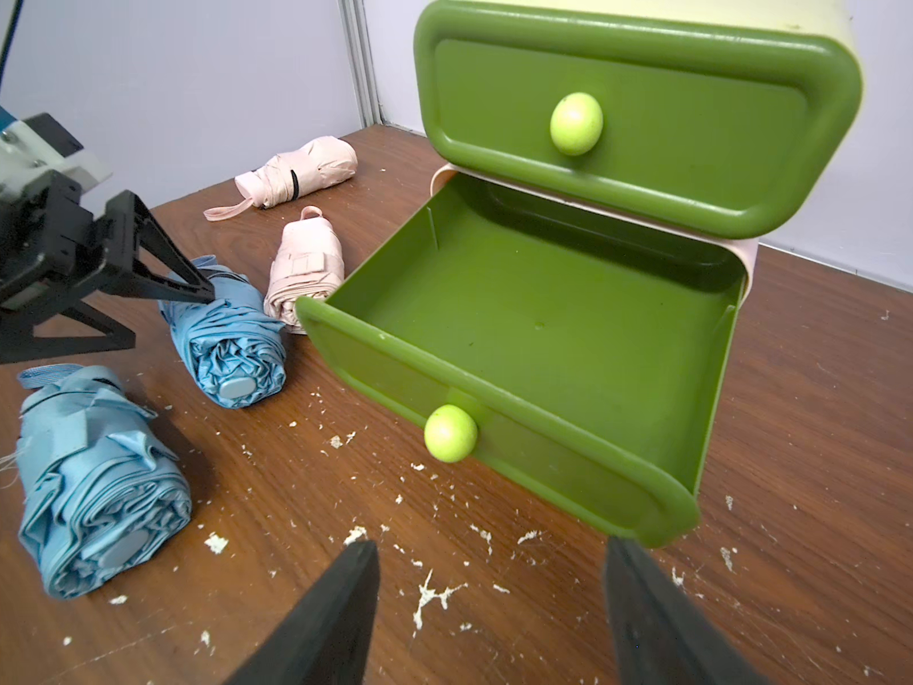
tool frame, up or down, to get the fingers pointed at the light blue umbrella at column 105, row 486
Down

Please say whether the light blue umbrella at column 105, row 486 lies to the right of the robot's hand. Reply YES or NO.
NO

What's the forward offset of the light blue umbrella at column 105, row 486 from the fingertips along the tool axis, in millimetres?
92 mm

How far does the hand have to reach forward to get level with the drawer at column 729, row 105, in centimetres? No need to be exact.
10 cm

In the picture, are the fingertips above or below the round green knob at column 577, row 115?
Below

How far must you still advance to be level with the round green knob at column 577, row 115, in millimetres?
127 mm

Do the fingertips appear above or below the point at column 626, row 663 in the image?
Above

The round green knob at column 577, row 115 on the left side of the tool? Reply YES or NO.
NO

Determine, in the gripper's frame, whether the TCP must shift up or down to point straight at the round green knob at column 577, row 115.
Up

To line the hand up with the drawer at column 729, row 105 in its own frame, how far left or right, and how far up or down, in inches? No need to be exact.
Right 4 in, then up 4 in

